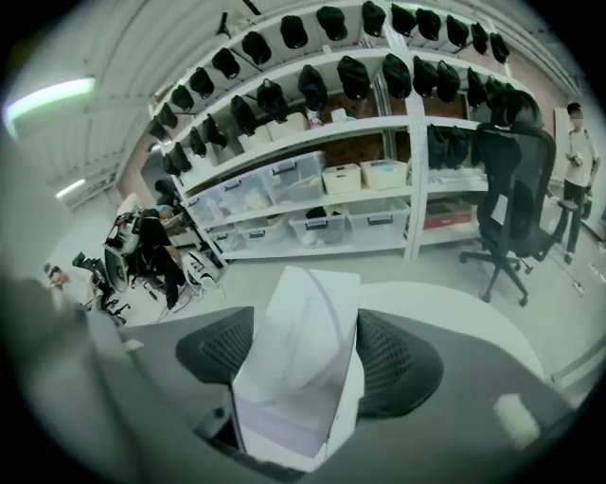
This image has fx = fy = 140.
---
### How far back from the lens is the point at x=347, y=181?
around 0.860 metres

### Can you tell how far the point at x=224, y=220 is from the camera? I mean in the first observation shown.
around 1.198 metres

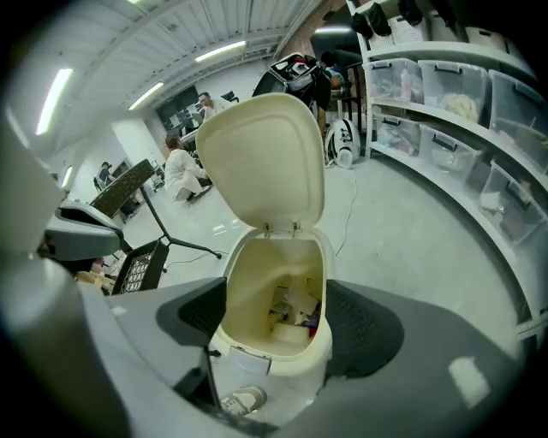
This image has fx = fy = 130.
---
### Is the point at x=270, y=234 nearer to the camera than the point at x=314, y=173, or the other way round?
the point at x=314, y=173

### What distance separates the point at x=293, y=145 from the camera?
around 0.151 metres

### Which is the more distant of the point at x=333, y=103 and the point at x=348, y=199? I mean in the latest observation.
the point at x=333, y=103

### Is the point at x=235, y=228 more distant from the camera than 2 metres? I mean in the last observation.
no

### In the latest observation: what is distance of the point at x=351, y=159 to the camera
around 1.001 metres

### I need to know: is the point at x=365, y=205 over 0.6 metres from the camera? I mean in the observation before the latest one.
yes

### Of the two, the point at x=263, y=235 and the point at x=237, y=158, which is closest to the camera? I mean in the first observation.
the point at x=237, y=158

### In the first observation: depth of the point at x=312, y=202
around 0.946 metres

